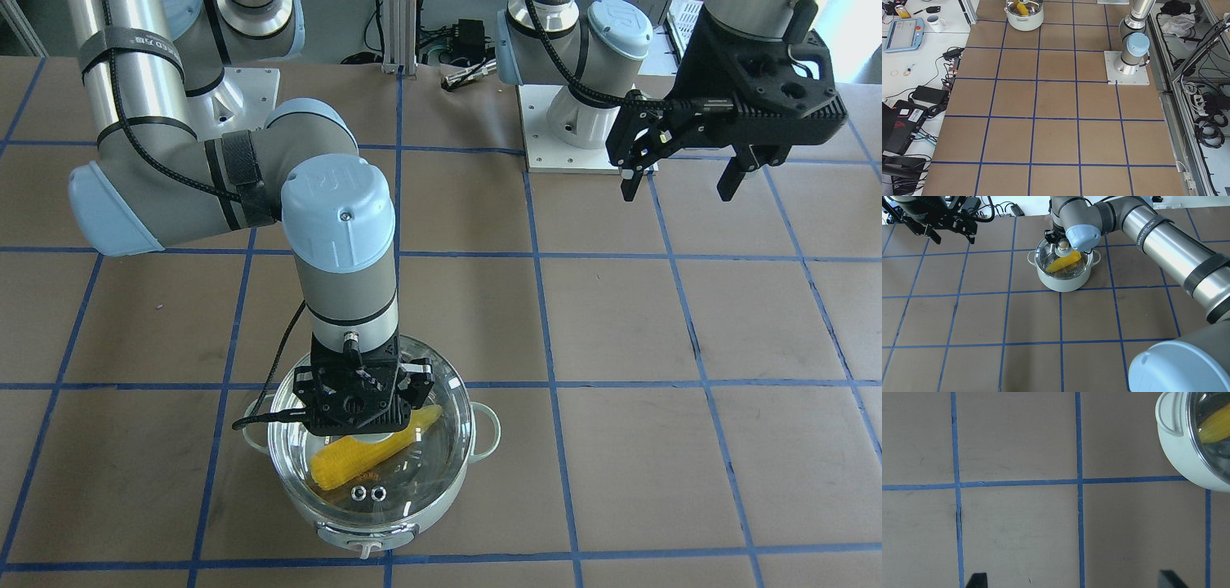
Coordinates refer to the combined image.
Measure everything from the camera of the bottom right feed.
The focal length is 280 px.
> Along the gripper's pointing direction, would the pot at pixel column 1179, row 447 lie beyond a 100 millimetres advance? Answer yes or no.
yes
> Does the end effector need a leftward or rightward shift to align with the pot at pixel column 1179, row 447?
right
